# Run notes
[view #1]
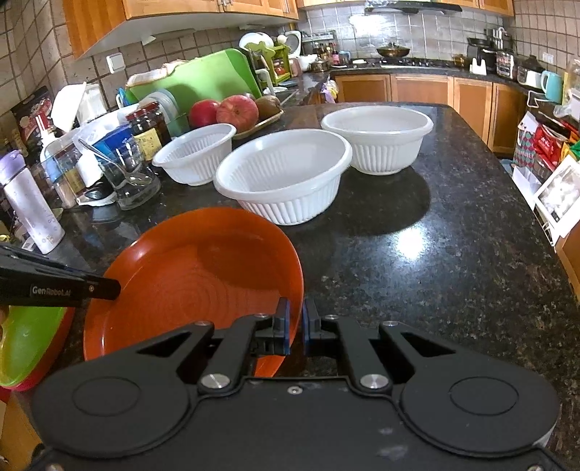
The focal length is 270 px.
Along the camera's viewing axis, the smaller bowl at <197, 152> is 309 mm out.
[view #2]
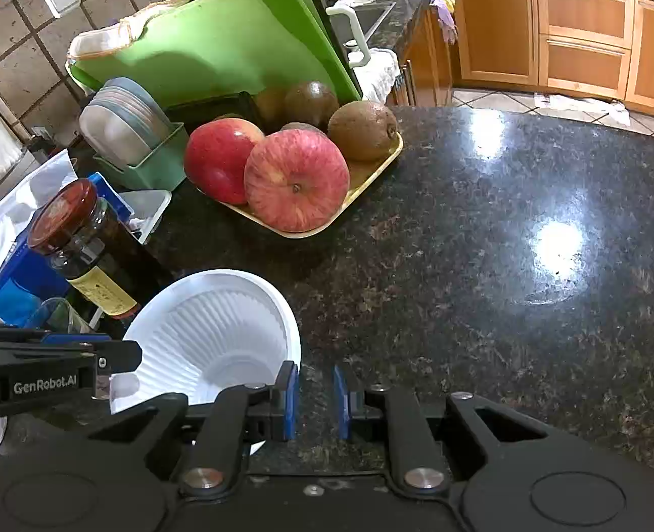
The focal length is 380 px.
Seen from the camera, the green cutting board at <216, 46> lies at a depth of 378 mm.
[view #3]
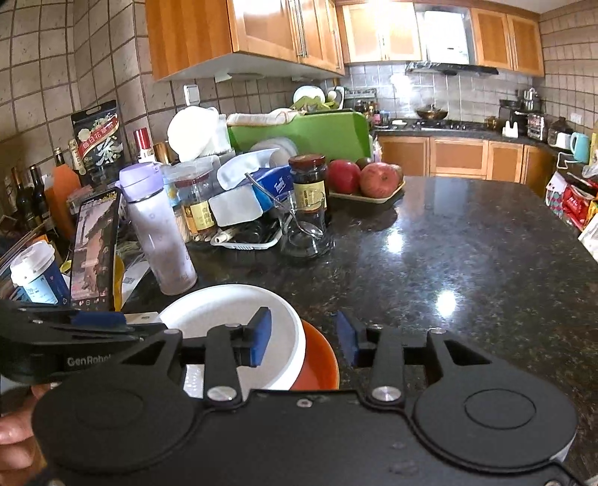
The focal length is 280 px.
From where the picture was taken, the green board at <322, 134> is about 712 mm away.
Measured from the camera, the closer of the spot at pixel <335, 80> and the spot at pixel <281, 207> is the spot at pixel <281, 207>.
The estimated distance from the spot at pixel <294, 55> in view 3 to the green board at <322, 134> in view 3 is 684 mm.
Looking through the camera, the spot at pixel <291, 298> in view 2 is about 279 mm away.
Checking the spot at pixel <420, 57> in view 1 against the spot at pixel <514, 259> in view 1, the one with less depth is the spot at pixel <514, 259> in view 1.
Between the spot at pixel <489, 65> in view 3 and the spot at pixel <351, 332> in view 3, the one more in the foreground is the spot at pixel <351, 332> in view 3.
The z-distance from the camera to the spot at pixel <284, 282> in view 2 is 290 mm.
